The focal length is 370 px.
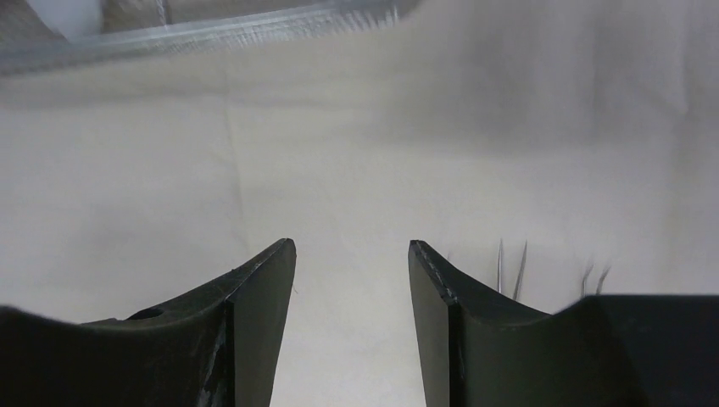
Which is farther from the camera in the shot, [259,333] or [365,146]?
[365,146]

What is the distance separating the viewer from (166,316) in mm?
72

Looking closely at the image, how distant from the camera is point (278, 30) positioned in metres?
0.244

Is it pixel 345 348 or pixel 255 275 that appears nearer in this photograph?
pixel 255 275

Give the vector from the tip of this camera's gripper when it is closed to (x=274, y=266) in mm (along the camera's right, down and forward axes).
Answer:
(-23, 2, -33)

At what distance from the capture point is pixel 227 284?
0.313 ft

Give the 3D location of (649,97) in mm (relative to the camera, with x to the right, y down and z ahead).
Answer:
(179, -66, 230)

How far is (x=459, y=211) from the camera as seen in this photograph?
258 mm

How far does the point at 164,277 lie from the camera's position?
0.962 feet

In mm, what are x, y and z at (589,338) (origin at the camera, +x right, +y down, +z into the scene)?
(21, 13, 35)

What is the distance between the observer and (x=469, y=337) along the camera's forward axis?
0.063 meters

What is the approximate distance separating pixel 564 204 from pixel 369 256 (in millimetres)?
140

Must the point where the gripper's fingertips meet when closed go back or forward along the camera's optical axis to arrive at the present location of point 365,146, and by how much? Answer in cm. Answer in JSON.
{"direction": "forward", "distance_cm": 10.5}

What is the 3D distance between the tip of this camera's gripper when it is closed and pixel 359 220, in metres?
0.118

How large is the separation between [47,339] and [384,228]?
9.17 inches

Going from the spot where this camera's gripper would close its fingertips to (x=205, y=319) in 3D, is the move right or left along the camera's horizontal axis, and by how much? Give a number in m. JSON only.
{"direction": "left", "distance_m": 0.025}

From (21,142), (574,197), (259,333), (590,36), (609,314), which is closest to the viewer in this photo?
(609,314)

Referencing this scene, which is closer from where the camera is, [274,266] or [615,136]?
[274,266]

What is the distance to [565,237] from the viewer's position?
0.835ft

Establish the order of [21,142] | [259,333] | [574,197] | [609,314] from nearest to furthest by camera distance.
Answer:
[609,314], [259,333], [574,197], [21,142]

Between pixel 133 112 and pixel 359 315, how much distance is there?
0.737 ft

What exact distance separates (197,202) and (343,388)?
189 millimetres

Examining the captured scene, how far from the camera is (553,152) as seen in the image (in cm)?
24.3

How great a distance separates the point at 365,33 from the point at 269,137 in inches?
3.78

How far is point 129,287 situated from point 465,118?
11.56 inches

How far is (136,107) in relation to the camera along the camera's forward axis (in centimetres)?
26.3

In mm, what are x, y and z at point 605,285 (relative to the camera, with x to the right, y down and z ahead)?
(170, 59, 259)
